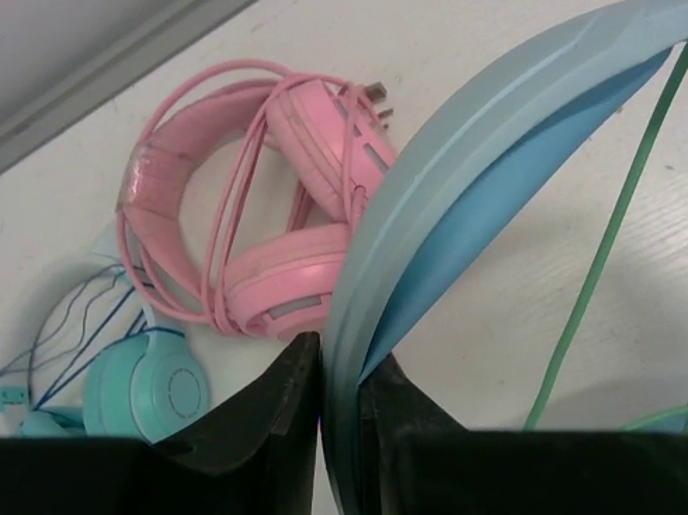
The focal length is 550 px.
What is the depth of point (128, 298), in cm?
40.5
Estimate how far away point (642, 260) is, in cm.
32.7
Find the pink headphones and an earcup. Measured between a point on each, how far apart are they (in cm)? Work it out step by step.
Pink headphones: at (270, 291), depth: about 28.6 cm
Earcup: at (170, 389), depth: about 35.2 cm
Offset in the image plane: about 9.9 cm
Depth offset = 35.2 - 28.6 = 6.6 cm
Straight-line distance = sqrt(offset in the image plane^2 + depth offset^2) = sqrt(9.9^2 + 6.6^2) = 11.9 cm
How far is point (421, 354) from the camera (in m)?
0.362
